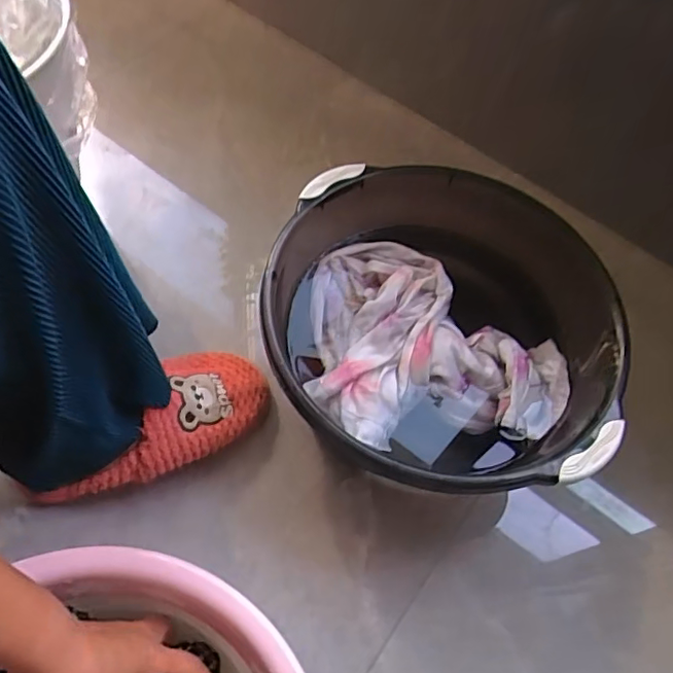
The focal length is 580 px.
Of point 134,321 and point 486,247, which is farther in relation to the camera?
point 486,247

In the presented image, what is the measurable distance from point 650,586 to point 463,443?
27.0 cm

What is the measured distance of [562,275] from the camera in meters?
0.756

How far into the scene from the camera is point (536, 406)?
62.1 cm

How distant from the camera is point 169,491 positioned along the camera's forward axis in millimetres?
604

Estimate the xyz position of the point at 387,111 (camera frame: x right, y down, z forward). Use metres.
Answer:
(0.083, -0.366, 0.944)

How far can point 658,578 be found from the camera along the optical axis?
25.37 inches

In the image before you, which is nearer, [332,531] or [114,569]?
[114,569]

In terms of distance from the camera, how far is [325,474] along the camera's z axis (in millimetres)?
637

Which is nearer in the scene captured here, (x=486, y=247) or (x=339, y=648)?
(x=339, y=648)

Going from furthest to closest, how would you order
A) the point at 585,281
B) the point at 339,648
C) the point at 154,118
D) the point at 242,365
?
1. the point at 154,118
2. the point at 585,281
3. the point at 242,365
4. the point at 339,648

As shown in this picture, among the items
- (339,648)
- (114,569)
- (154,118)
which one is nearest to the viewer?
(114,569)

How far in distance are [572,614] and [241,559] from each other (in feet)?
1.141

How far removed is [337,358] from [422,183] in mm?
236

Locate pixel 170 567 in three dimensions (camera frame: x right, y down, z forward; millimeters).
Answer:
(-131, 182, 456)

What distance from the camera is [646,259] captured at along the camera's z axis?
0.879 m

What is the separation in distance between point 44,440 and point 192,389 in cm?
15.2

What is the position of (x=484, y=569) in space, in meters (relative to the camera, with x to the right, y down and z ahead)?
(0.154, 0.243, 0.604)

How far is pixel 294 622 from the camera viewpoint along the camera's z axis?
1.866ft

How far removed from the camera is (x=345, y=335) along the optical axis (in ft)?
2.113

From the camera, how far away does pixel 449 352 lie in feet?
2.020

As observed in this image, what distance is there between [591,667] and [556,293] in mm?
434

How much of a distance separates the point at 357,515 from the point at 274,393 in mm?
167
